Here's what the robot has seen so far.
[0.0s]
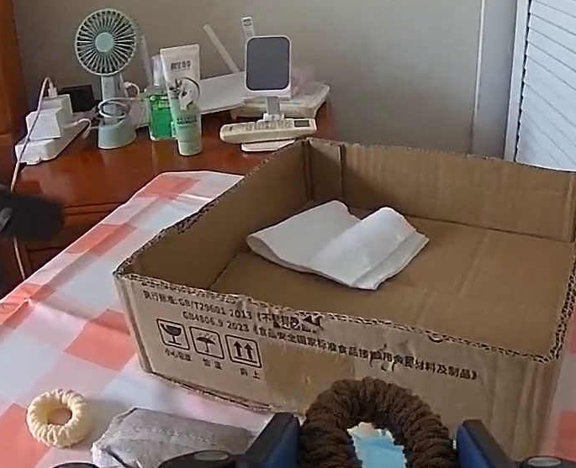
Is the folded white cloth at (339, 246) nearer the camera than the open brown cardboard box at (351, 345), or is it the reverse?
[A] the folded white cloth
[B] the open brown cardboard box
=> B
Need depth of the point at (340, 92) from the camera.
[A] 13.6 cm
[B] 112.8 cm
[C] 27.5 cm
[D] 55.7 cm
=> B
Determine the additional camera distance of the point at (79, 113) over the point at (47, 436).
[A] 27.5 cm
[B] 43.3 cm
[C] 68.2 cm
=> C
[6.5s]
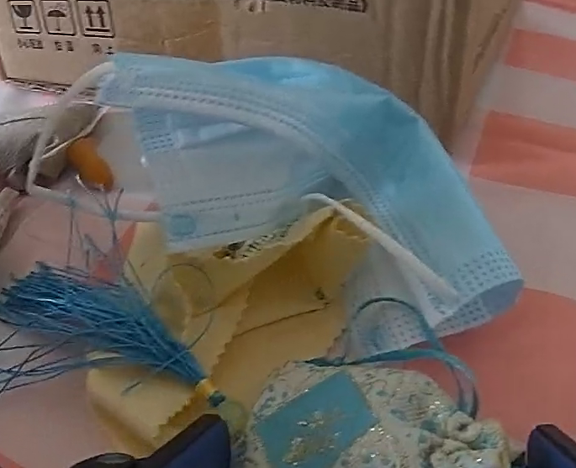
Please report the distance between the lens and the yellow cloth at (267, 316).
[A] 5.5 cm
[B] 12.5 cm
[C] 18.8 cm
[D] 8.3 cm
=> C
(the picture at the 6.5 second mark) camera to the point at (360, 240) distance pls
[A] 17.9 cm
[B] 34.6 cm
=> A
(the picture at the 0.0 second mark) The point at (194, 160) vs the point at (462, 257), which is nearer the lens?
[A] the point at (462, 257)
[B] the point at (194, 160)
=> A
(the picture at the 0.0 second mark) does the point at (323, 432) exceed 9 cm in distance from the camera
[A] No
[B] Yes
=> B
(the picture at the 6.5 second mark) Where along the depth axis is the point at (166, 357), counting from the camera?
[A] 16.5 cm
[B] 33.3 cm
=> A
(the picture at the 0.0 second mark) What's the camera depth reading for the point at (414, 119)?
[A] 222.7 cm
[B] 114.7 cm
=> B
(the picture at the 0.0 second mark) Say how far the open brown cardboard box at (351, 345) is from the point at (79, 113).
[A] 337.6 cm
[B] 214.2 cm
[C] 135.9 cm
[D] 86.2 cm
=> D
